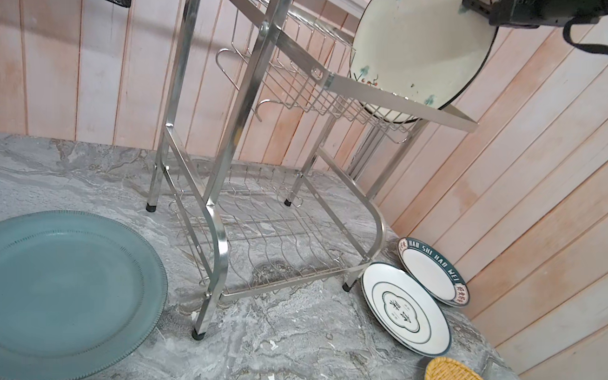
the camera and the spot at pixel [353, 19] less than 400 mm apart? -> No.
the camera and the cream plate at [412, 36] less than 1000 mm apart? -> Yes.
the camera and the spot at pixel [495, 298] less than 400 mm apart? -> No.
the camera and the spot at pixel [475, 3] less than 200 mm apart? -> No.
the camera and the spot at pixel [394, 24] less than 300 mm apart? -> No.
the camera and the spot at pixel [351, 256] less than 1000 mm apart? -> Yes.
